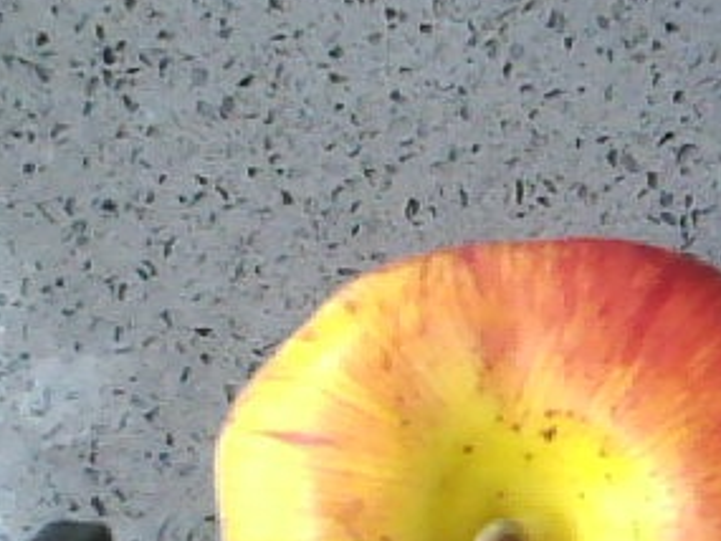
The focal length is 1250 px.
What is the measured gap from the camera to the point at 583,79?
191mm

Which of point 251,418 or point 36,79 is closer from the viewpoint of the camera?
point 251,418

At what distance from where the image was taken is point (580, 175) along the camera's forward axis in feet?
0.62

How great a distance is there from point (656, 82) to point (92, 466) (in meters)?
0.10

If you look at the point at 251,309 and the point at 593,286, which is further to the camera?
the point at 251,309

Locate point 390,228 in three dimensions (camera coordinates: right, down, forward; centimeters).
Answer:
(0.5, -0.6, 19.2)

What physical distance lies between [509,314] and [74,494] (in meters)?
0.09

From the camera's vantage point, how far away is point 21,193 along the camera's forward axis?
204 millimetres

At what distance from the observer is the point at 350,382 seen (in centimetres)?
12.0

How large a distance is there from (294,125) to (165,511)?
0.203 ft

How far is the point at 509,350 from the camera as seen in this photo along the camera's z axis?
120 mm

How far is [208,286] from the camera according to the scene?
7.67 inches

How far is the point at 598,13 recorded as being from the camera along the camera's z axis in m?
0.19

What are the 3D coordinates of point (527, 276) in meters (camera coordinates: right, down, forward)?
(0.016, 0.001, 0.122)

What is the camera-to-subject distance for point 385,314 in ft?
0.40

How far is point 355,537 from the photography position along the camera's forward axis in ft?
0.38

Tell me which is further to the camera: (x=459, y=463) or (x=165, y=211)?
(x=165, y=211)

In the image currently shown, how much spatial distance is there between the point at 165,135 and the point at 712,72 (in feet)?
0.28

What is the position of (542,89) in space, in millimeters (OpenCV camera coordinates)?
(28, -28, 192)

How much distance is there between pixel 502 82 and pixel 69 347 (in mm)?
77

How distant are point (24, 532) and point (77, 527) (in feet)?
0.24
